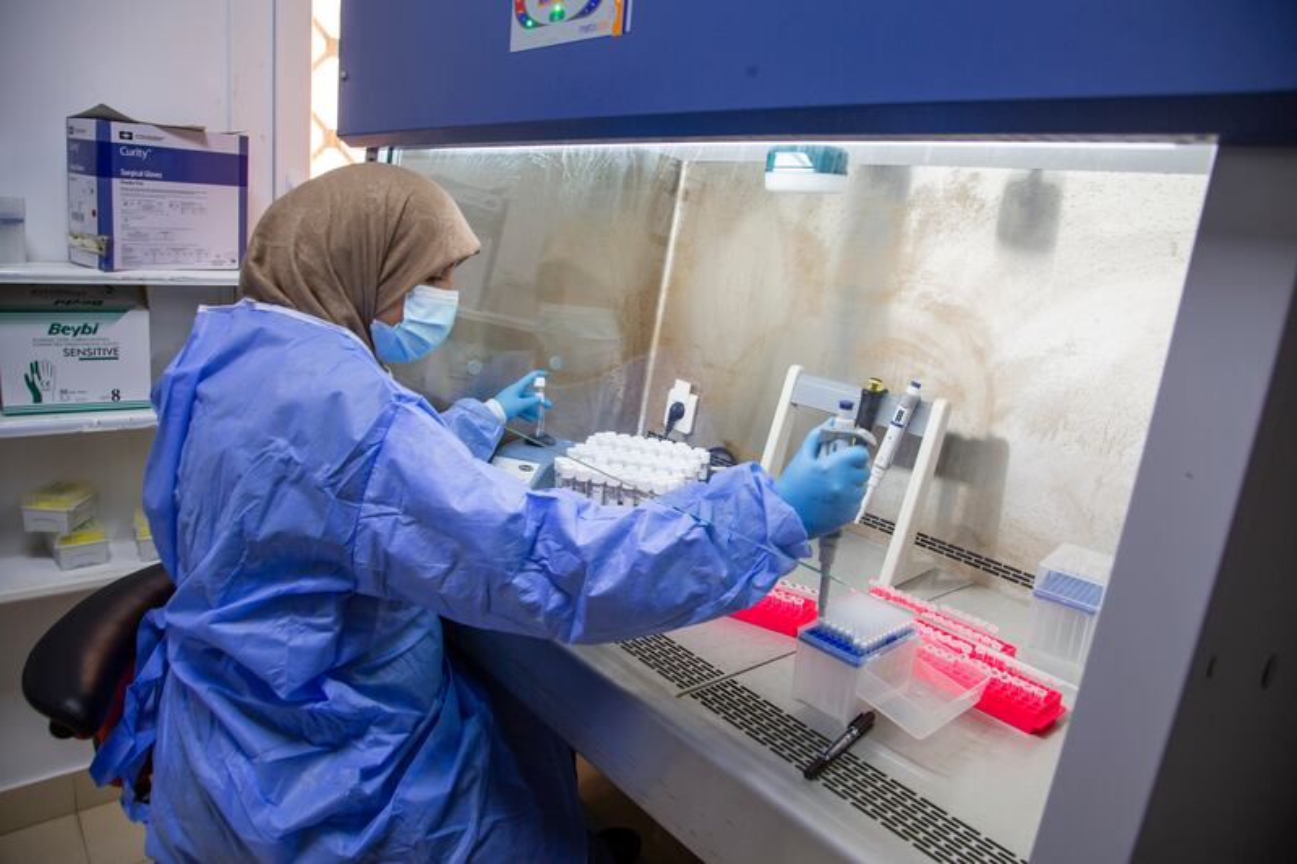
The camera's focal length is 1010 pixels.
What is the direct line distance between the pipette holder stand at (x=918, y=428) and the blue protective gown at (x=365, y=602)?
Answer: 76.4 centimetres.
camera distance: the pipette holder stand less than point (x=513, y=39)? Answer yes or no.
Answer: No.
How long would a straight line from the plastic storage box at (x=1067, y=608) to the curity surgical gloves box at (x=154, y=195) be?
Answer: 159.0 centimetres.
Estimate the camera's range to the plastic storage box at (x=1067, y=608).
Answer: 114.3 centimetres.
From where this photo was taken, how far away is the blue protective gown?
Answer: 112.7 centimetres.
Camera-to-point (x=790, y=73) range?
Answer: 90.6 centimetres.
